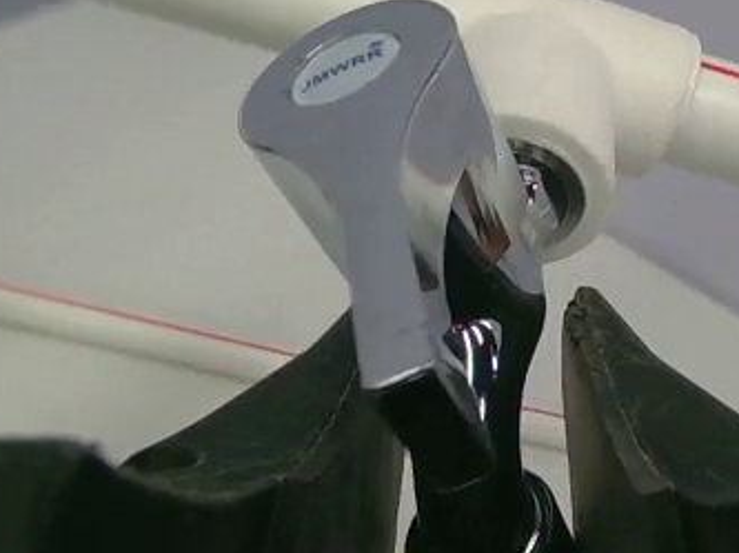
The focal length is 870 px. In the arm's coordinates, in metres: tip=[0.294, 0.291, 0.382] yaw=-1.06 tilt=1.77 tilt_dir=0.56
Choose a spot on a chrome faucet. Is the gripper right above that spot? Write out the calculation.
Chrome faucet: at (389, 176)
Going straight down, the gripper lands: below the image
Gap right in the image ≈ -0.020 m
Gap up in the image ≈ -0.035 m (measured in the arm's xy plane; from this camera angle, the point appears above the landing spot)
Image right, in the arm's axes = (cos(yaw), sin(yaw)) = (cos(-1.06), sin(-1.06)) = (0.489, -0.872)
Image up, in the arm's axes = (-sin(yaw), cos(yaw)) = (0.872, 0.489)
Move = gap right · image right + gap up · image up = -0.020 · (0.489, -0.872) + (-0.035) · (0.872, 0.489) = (-0.040, 0.000) m
New position = tip + move = (0.294, 0.291) + (-0.040, 0.000) = (0.254, 0.291) m
Distance to move = √((-0.040)² + 0.000²) = 0.040 m
Lined up (within 0.02 m)? 0.040 ≥ 0.02, so no
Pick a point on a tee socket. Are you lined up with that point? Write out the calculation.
Tee socket: at (567, 101)
Going straight down, the gripper lands: below the image
Gap right in the image ≈ 0.008 m
Gap up in the image ≈ 0.020 m
Image right, in the arm's axes = (cos(yaw), sin(yaw)) = (cos(-1.06), sin(-1.06)) = (0.489, -0.872)
Image up, in the arm's axes = (-sin(yaw), cos(yaw)) = (0.872, 0.489)
Move = gap right · image right + gap up · image up = 0.008 · (0.489, -0.872) + 0.020 · (0.872, 0.489) = (0.021, 0.003) m
New position = tip + move = (0.294, 0.291) + (0.021, 0.003) = (0.315, 0.294) m
Distance to move = √(0.021² + 0.003²) = 0.021 m
Lined up (within 0.02 m)? 0.021 ≥ 0.02, so no
